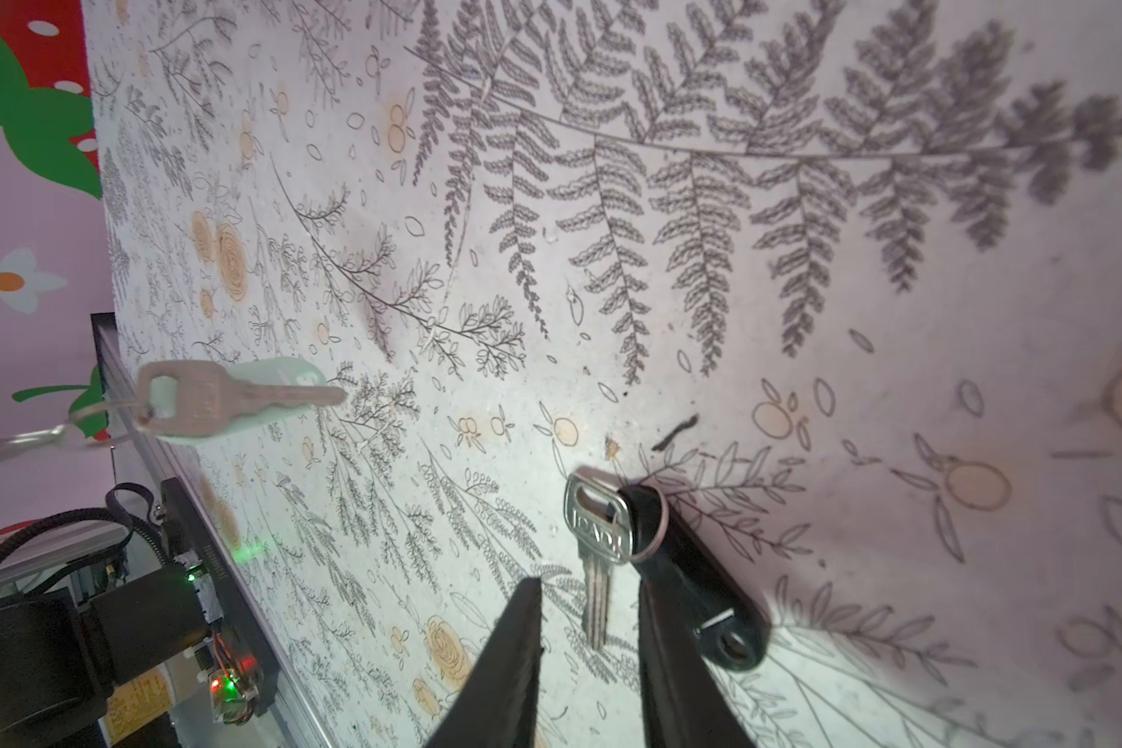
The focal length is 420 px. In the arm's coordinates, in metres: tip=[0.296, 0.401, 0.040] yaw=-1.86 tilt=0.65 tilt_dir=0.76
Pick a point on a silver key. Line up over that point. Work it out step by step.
Silver key: pixel (594, 507)
Going straight down, the gripper lands at: (626, 557)
Error right in the image ~ -0.012 m
Error up in the image ~ 0.008 m
Image right, in the arm's axes = (cos(yaw), sin(yaw)) = (cos(-1.86), sin(-1.86)) = (-0.285, -0.958)
Image up, in the arm's axes = (-sin(yaw), cos(yaw)) = (0.958, -0.285)
Move = error right * image right + error up * image up = -0.012 * (-0.285, -0.958) + 0.008 * (0.958, -0.285) = (0.011, 0.009) m
Target = tip + move = (0.296, 0.401) + (0.011, 0.009) = (0.307, 0.410) m
Length of the move = sqrt(0.011**2 + 0.009**2) = 0.014 m
Lined up before moving (within 0.02 m)? 0.014 < 0.02, so yes
